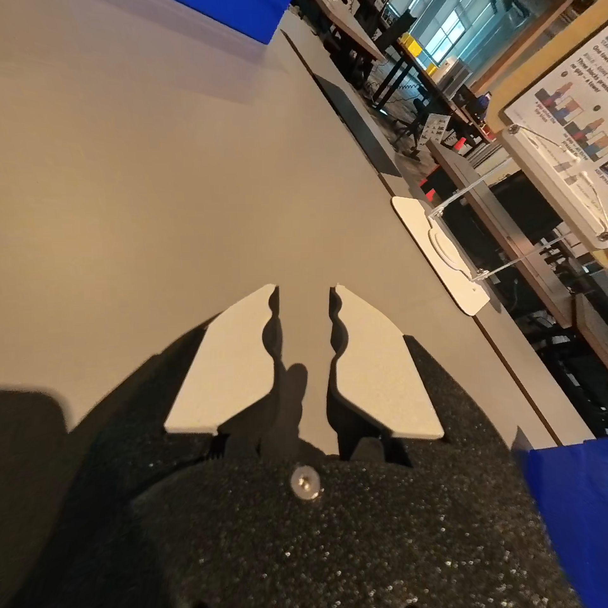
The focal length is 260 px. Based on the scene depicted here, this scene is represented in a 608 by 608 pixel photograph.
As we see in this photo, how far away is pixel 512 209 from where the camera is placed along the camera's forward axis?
2.227 meters

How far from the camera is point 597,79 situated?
328 mm

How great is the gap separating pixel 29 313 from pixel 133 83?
0.214 metres

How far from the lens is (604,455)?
23.2cm

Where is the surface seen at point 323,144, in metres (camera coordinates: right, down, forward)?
(0.028, -0.233, 0.373)

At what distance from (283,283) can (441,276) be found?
11.28 inches

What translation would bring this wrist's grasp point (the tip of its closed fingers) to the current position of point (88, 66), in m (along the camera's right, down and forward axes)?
(-0.163, -0.171, 0.051)

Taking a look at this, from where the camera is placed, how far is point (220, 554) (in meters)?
0.040

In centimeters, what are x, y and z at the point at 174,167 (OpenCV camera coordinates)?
(-9.9, -10.5, 19.6)

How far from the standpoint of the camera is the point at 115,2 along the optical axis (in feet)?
0.818

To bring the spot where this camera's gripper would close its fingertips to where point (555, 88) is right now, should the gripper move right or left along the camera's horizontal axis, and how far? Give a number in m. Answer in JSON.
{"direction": "right", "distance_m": 0.346}

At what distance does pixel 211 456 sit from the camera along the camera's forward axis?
0.064 metres

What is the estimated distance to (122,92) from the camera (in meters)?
0.201

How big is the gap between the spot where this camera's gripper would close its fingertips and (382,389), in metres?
0.083

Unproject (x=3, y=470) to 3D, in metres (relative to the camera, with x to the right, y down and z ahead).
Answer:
(-0.105, 0.058, 0.089)

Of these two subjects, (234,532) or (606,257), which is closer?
(234,532)

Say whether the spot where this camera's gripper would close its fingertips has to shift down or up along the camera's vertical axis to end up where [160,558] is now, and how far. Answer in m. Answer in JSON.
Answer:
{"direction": "down", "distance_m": 0.050}

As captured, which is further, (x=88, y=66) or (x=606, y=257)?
(x=606, y=257)

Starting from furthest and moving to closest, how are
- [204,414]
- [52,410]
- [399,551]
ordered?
[52,410], [204,414], [399,551]

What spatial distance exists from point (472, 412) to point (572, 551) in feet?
0.780

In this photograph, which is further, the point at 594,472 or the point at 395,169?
the point at 395,169

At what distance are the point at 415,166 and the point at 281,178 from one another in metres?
4.555

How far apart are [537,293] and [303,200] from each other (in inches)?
60.15

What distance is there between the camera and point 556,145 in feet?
1.170

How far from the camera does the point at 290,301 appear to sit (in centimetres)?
20.0

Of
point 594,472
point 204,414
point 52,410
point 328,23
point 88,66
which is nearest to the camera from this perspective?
point 204,414

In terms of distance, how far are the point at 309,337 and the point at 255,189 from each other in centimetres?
14.9
